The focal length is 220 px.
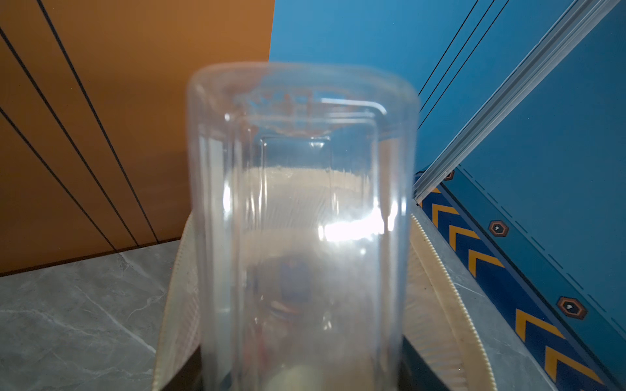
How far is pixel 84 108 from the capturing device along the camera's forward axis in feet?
0.820

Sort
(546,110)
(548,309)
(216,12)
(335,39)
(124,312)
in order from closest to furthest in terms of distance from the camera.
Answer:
(216,12) → (335,39) → (124,312) → (546,110) → (548,309)

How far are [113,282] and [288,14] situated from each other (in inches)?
19.63

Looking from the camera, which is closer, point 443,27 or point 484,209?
point 443,27

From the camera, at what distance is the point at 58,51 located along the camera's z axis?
0.687ft

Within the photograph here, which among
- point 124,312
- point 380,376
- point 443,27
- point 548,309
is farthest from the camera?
point 548,309

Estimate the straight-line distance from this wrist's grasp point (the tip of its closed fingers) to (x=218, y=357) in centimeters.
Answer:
3.6

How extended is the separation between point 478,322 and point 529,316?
15.4 centimetres

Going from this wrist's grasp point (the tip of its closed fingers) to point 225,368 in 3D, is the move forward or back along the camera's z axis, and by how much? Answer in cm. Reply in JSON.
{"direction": "back", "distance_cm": 1.8}

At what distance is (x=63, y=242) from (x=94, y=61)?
1.077 ft

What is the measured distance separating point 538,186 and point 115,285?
91.8 centimetres

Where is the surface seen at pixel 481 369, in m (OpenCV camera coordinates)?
(0.141, 0.132, 0.175)

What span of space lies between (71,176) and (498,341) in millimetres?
872

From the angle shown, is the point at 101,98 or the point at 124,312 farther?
the point at 124,312

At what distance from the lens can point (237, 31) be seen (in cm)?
25.1

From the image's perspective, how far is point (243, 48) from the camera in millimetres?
266

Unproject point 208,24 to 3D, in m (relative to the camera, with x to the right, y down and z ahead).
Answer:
(-0.104, -0.169, 0.237)

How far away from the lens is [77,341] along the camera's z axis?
13.44 inches

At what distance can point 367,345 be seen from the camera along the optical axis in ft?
0.237

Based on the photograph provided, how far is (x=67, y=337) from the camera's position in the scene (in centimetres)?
34.1

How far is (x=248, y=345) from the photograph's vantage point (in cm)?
7.1

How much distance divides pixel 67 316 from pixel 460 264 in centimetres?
87.1

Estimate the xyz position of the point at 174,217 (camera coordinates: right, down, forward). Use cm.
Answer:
(-26.0, 4.6, 43.7)

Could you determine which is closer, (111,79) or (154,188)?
(111,79)

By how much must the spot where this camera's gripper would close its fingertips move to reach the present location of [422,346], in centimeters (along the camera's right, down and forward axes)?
(12.2, 9.9, 13.2)

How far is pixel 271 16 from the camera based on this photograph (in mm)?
253

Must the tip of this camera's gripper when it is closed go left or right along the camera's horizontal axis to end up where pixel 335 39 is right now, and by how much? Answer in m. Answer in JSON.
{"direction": "right", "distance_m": 0.042}
